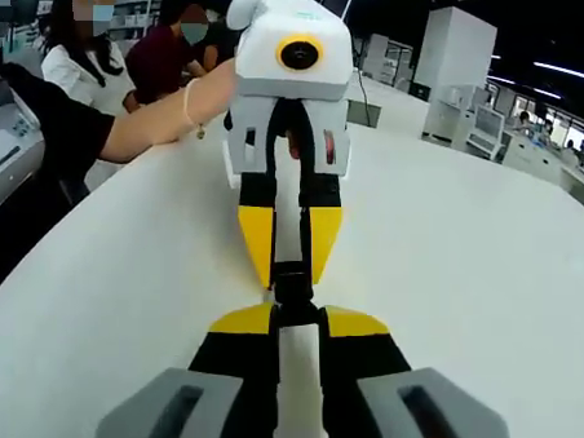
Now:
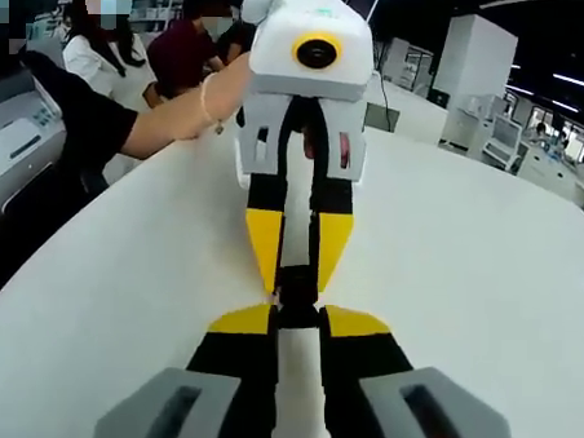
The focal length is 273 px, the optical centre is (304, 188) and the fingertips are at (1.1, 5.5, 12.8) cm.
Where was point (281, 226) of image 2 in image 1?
[272, 222]
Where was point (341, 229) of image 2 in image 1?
[331, 222]
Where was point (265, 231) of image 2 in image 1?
[258, 228]
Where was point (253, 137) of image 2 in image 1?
[242, 138]
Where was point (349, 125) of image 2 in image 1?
[333, 123]
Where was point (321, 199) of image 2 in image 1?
[309, 195]
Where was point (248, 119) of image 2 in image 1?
[236, 122]
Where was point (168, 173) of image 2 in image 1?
[159, 176]
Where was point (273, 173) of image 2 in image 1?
[262, 172]
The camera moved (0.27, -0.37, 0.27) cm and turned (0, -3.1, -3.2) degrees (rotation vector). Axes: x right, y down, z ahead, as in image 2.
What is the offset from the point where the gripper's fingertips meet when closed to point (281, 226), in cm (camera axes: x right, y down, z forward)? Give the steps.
In image 1: (272, 222)
Lens distortion: small
Corrected for the turn = (272, 222) rotated by (0, 3.1, 3.2) degrees = (285, 220)
Shift in y = 220 - 226 = -6 px, too small to triangulate
Estimated depth ~ 15.5 cm
Right of the camera = (x - centre x) * depth / focal length = (281 - 304) * 15.5 / 273 = -1.3 cm
Down from the camera = (y - centre y) * depth / focal length = (226 - 188) * 15.5 / 273 = 2.2 cm
From the fingertips = (right, down, depth) - fingertips = (-1.3, 2.2, 15.5) - (1.1, 5.5, 12.8) = (-2.4, -3.3, 2.7) cm
Is that point where the fingertips would close? no
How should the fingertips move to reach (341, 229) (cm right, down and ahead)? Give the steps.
In image 1: (331, 222)
Lens distortion: small
Corrected for the turn = (331, 222) rotated by (0, 3.1, 3.2) degrees = (344, 224)
Shift in y = 224 - 229 = -5 px, too small to triangulate
Estimated depth ~ 15.8 cm
Right of the camera = (x - centre x) * depth / focal length = (341 - 304) * 15.8 / 273 = 2.1 cm
Down from the camera = (y - centre y) * depth / focal length = (229 - 188) * 15.8 / 273 = 2.4 cm
From the fingertips = (right, down, depth) - fingertips = (2.1, 2.4, 15.8) - (1.1, 5.5, 12.8) = (1.0, -3.1, 3.0) cm
Is that point where the fingertips would close? no
